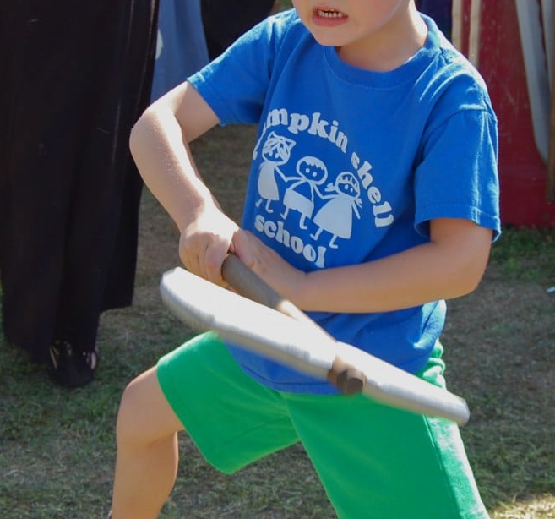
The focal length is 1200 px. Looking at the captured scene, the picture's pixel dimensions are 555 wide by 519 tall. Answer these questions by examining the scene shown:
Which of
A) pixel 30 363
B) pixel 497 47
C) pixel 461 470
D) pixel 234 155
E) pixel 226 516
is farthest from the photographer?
pixel 234 155

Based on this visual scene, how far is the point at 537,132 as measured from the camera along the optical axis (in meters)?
4.54

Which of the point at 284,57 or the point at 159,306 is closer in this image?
the point at 284,57

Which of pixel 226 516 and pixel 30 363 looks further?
pixel 30 363

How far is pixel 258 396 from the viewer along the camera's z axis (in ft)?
6.46

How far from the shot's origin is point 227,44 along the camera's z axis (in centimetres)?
652

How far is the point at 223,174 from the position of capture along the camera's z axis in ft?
18.2

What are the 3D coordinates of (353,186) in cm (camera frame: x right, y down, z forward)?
(11, -11, 180)

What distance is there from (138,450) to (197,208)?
23.6 inches

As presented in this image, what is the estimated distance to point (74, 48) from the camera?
304 centimetres

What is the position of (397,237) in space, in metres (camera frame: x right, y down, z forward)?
(0.18, -0.03, 1.82)

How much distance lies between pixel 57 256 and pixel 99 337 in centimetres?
57

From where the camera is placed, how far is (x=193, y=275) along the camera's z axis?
1.57m

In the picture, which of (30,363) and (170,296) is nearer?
(170,296)

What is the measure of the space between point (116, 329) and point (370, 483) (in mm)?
2086

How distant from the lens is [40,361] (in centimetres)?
331

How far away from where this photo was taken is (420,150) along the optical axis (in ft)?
5.75

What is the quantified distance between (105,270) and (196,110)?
1.44 m

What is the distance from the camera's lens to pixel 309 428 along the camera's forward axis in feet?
6.15

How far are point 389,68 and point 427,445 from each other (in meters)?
0.57

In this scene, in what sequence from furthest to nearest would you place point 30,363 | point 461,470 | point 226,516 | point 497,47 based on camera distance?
1. point 497,47
2. point 30,363
3. point 226,516
4. point 461,470

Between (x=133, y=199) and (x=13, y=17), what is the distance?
2.13ft

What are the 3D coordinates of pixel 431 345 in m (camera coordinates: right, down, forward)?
(0.24, 0.14, 1.89)
